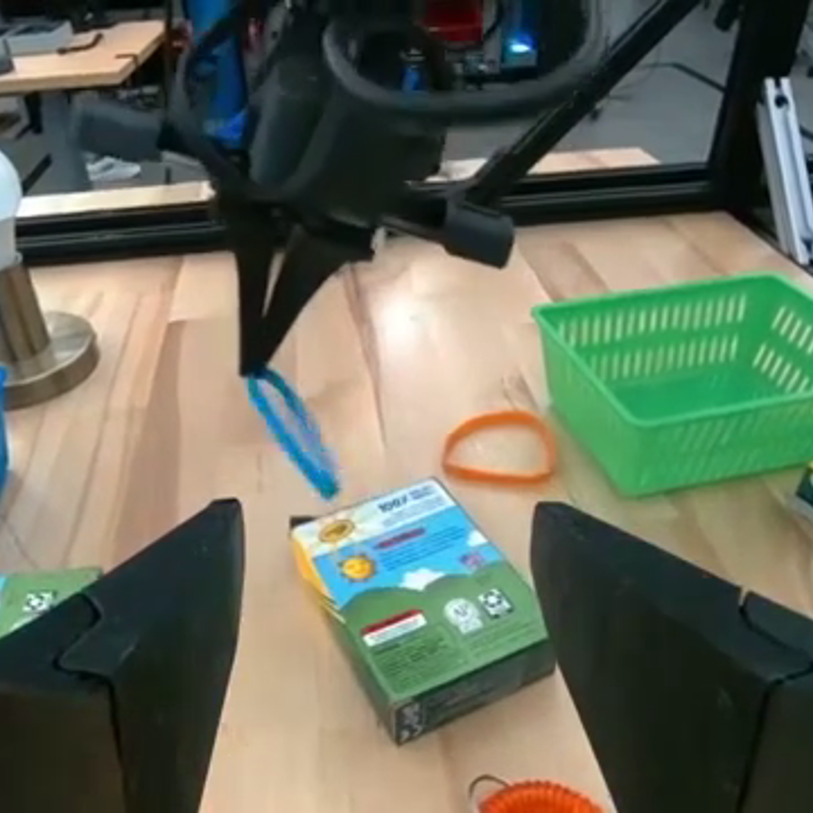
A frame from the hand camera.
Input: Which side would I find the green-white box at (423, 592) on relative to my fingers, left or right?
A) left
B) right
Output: B
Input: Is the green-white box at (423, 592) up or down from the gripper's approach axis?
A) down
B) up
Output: A
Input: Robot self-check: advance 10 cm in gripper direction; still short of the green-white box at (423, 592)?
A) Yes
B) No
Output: A
